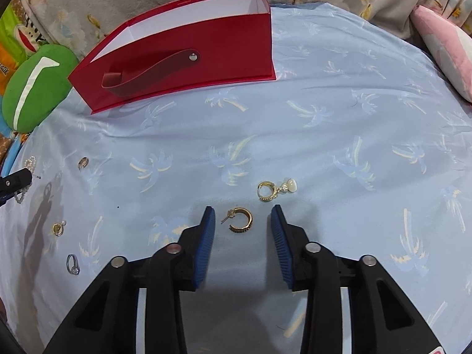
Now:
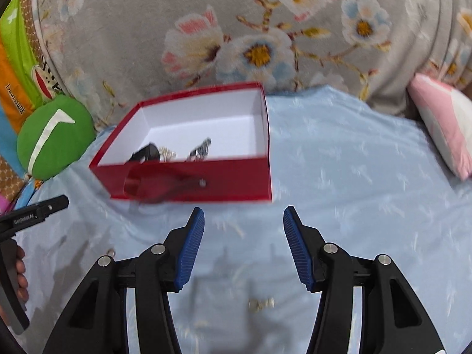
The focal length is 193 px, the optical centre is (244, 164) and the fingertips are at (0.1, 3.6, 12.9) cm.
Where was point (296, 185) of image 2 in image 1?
[302, 69]
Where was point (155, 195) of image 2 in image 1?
[137, 79]
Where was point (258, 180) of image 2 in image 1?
[259, 53]
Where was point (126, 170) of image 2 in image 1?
[106, 65]
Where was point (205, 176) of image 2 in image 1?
[196, 48]
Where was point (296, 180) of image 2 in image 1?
[302, 66]
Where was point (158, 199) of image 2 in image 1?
[142, 92]
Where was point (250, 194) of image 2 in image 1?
[250, 74]
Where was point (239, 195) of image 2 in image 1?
[238, 76]
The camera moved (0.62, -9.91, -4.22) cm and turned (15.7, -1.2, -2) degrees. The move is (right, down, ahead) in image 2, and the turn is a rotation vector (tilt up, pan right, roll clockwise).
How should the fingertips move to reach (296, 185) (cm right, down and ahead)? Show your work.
In image 1: (302, 69)
Lens distortion: too large to triangulate
Depth by eye ≈ 31.4 cm
Right of the camera ≈ 8.8 cm
Down from the camera ≈ 3.6 cm
From the fingertips = (right, down, depth) - fingertips = (8.8, 3.6, 31.4) - (0.1, 3.6, 12.9) = (8.7, 0.0, 18.5) cm
Between the fingers? no
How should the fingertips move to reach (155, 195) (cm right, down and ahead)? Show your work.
In image 1: (137, 79)
Lens distortion: too large to triangulate
Depth by eye ≈ 30.4 cm
Right of the camera ≈ -15.3 cm
Down from the camera ≈ 5.3 cm
From the fingertips = (right, down, depth) - fingertips = (-15.3, 5.3, 30.4) - (0.1, 3.6, 12.9) = (-15.4, 1.7, 17.5) cm
Between the fingers? no
